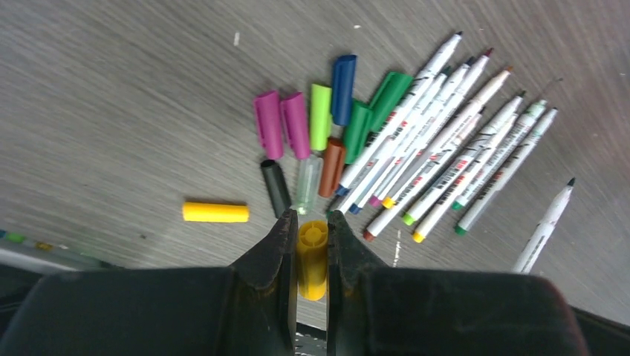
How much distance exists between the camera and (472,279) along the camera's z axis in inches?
1.31

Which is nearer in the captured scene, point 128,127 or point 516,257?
point 128,127

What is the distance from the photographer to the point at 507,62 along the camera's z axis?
22.7 cm

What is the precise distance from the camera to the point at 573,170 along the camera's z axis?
308 millimetres

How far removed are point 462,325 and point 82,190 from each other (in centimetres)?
21.6

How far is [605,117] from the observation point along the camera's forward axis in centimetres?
28.5

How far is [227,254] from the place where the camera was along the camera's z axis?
237 mm

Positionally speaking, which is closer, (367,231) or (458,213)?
(367,231)

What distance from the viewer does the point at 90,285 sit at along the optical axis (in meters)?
0.033

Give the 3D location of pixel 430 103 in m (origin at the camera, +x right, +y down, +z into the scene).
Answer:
(0.079, -0.052, 0.218)

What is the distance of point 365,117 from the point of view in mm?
204

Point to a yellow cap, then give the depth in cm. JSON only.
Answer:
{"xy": [313, 259], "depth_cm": 12.6}

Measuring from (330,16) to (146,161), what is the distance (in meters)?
0.135

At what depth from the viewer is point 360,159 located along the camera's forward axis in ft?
0.721

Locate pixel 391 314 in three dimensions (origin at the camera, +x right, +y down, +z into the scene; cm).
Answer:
(0.8, 1.4, 3.2)

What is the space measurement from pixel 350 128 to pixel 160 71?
114 mm

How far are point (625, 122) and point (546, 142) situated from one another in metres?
0.091

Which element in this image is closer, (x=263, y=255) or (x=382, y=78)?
(x=263, y=255)
